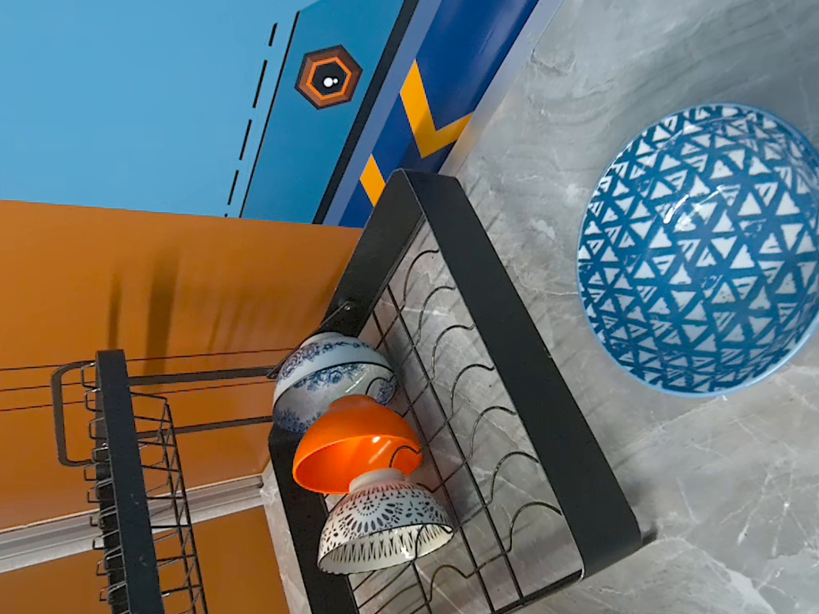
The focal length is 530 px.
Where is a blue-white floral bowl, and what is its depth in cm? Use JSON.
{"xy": [329, 380], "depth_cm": 46.0}
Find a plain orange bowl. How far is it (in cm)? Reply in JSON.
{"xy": [357, 443], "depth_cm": 47.9}
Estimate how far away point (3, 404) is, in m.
0.526
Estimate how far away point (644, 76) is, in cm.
30.4
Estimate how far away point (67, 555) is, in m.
0.787
